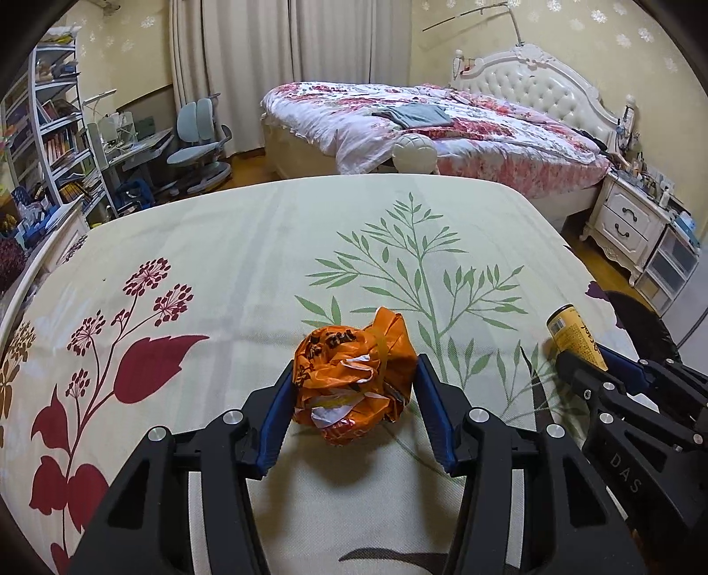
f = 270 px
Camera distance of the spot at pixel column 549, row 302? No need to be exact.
Close to 7 inches.
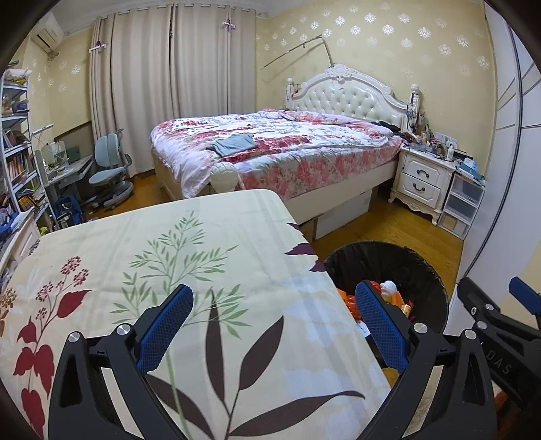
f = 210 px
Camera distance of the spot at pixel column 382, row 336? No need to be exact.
Close to 3 inches.
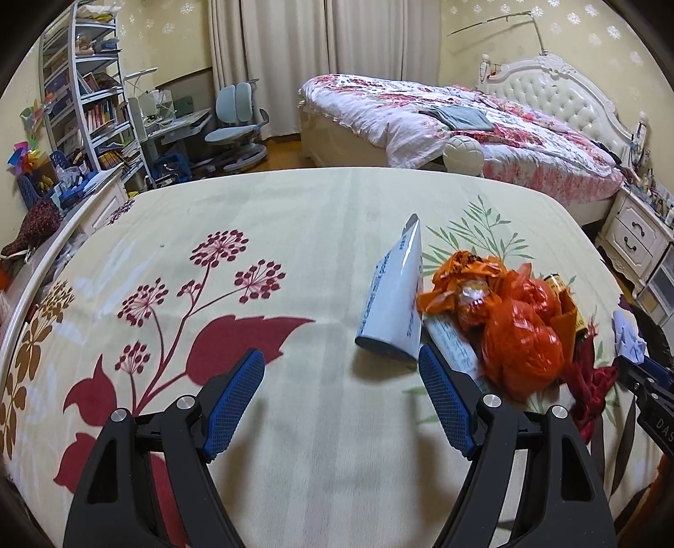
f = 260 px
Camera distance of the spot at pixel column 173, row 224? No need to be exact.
Close to 10 inches.
